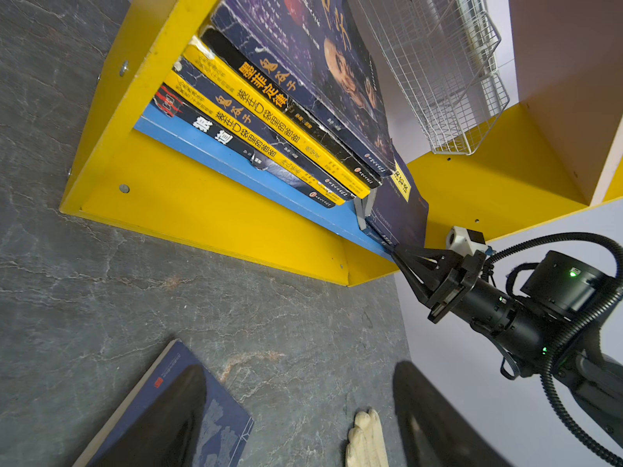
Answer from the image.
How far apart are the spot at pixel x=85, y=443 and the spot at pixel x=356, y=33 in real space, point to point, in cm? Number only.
42.0
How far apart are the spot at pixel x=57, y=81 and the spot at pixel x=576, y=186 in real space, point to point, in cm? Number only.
66.9
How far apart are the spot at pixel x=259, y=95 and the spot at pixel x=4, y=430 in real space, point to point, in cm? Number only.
26.3
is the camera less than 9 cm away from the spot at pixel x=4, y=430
No
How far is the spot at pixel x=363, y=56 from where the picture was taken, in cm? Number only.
28.8
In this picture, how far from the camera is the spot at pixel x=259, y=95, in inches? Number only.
6.8
